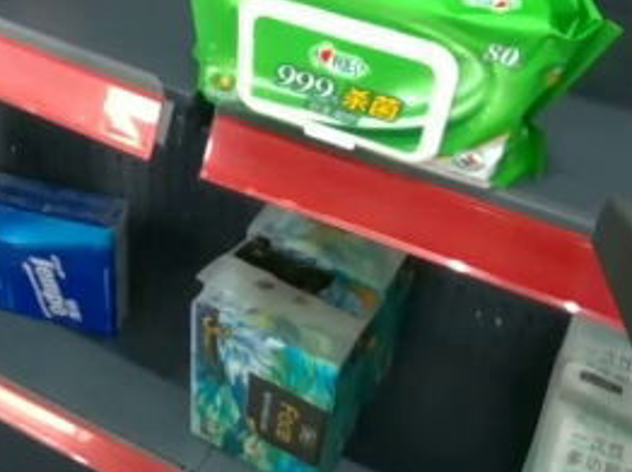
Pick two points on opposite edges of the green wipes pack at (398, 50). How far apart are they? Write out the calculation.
True span ≈ 19.4 cm
Endpoints: (190, 2), (569, 90)
Span in pixels = √((569 - 190)² + (90 - 2)²) = 389 px
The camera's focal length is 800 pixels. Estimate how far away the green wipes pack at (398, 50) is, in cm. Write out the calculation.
Depth = focal length × true span / span in pixels = 800 × 19.4 / 389 = 39.9 cm
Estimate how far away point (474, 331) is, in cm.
85.8
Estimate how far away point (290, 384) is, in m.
0.632
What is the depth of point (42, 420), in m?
0.807
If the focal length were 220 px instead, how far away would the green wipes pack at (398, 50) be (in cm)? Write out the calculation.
Depth = focal length × true span / span in pixels = 220 × 19.4 / 389 = 11.0 cm
